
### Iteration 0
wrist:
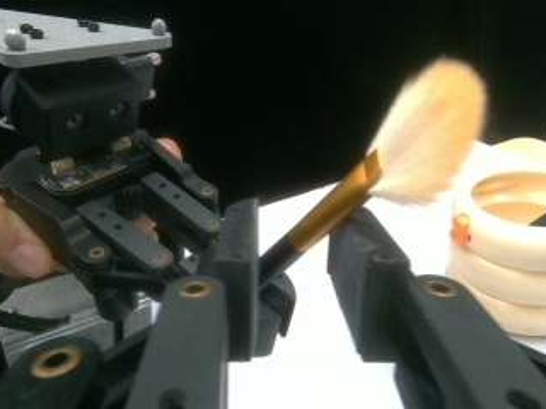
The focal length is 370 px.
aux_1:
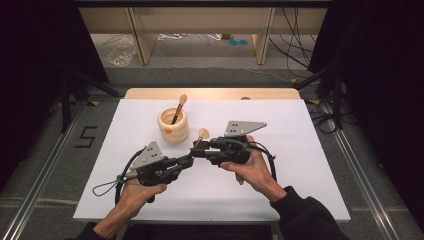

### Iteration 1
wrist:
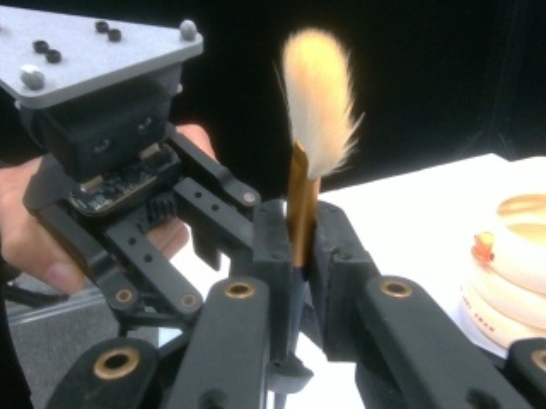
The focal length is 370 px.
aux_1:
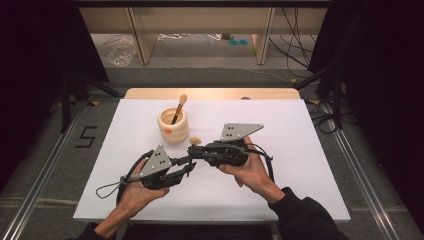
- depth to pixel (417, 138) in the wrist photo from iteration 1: 1.126 m
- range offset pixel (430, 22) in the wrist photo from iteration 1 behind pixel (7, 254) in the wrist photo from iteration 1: 0.791 m
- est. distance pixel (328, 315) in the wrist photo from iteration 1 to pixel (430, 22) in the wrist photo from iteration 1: 1.046 m
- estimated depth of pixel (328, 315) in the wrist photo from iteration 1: 0.076 m
